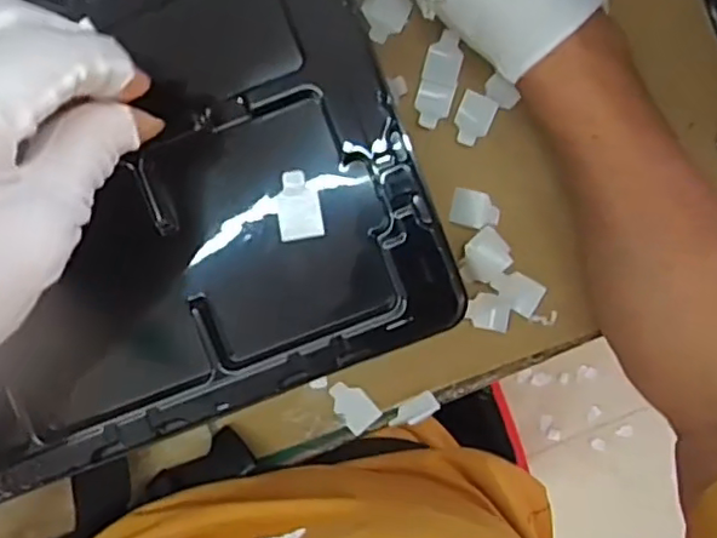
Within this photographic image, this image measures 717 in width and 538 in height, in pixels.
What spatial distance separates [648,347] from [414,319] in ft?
0.40

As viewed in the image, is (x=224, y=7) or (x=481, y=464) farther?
(x=481, y=464)

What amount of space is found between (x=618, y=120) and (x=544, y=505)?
0.781 ft

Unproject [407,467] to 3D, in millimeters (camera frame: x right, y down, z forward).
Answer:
(27, 105, 386)

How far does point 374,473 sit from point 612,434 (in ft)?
2.36

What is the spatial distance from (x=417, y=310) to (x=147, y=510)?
15.7 cm

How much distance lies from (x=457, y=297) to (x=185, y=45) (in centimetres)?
16.2

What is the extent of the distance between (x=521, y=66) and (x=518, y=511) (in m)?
0.24

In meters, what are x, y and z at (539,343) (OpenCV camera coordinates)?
(0.093, 0.038, 0.366)

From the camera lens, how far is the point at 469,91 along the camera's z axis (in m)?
0.35

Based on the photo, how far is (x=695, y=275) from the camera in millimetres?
305

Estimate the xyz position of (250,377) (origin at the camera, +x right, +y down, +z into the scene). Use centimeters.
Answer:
(-4.3, 4.4, 29.5)

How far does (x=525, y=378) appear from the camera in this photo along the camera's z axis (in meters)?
1.01

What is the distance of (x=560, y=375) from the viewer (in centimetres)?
100.8

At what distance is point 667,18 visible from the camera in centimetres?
33.7

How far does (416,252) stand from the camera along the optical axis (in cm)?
28.9

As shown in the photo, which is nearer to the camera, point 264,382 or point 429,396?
point 264,382

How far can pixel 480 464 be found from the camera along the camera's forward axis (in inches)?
15.65

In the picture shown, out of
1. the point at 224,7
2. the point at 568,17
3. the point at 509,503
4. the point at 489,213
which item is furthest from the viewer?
the point at 509,503

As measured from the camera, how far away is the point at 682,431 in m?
0.33

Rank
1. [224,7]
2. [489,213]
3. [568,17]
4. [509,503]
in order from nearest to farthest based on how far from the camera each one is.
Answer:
[568,17], [224,7], [489,213], [509,503]

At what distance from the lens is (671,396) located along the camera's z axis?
0.33 m

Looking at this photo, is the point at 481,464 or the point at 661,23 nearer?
the point at 661,23
